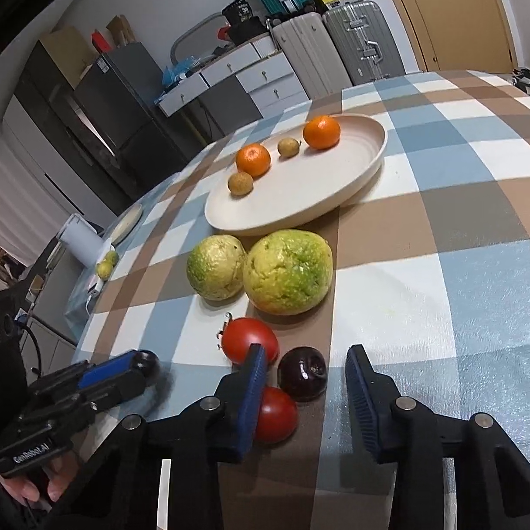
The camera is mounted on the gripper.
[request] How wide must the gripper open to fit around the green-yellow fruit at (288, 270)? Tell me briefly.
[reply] Something like 4.8 centimeters.
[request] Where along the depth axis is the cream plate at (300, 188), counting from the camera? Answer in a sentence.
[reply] I'd estimate 24.9 centimeters.
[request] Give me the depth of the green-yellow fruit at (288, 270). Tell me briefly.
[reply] Roughly 13.4 centimeters.
